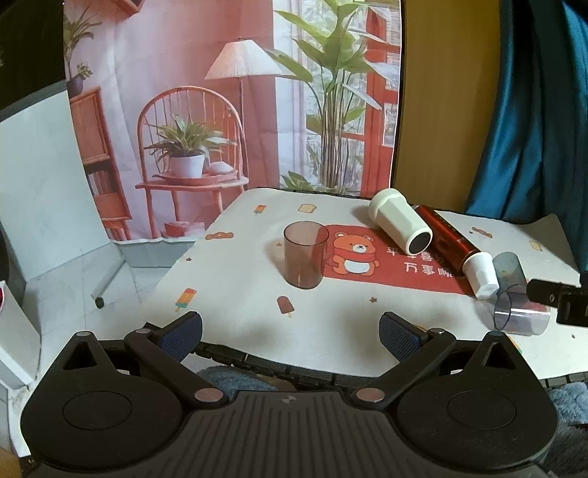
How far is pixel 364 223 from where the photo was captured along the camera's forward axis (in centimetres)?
61.2

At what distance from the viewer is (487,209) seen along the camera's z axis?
637 mm

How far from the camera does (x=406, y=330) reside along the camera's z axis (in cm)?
10.7

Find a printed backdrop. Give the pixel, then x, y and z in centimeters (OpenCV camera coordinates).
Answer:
(228, 92), at (-19.7, -48.9, 73.6)

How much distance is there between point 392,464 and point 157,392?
0.056 meters

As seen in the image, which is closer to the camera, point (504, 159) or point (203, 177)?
point (504, 159)

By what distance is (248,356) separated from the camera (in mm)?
342

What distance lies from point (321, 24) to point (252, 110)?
0.350 meters

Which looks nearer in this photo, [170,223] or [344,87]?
[344,87]

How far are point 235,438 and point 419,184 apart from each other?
0.898 meters

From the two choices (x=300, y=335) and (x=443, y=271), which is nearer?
(x=300, y=335)

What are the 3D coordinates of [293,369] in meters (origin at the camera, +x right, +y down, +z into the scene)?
(0.003, 0.152, 0.328)

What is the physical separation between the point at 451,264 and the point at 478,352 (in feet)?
1.509

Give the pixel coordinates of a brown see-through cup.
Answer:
(305, 255)

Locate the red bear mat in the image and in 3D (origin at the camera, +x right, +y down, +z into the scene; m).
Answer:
[372, 257], at (0.154, 0.015, 0.510)

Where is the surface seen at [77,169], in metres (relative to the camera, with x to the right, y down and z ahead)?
(-1.134, -0.426, 1.082)

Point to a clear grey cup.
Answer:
(519, 312)

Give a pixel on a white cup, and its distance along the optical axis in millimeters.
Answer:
(400, 226), 496 millimeters

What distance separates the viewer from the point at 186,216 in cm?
101.4

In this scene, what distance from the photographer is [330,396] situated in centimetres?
6.0

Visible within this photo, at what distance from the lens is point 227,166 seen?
0.895m

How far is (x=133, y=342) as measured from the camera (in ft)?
0.267
